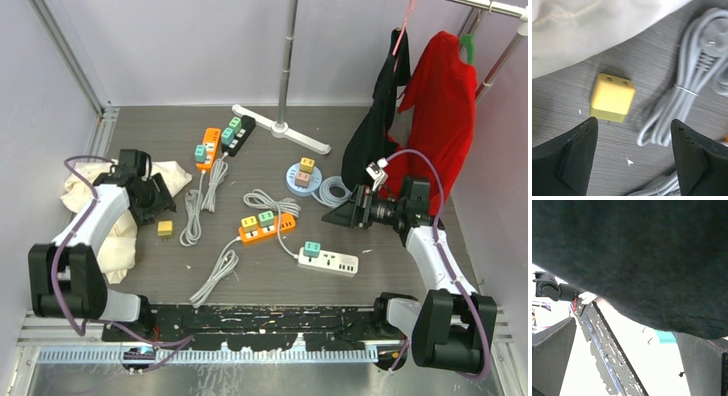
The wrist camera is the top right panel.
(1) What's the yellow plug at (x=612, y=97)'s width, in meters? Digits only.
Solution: 0.043
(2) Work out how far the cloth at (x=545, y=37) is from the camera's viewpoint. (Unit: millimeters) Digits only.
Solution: 121
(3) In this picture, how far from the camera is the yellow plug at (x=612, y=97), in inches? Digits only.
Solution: 7.2
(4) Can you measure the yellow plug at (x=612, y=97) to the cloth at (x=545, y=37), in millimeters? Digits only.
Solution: 84
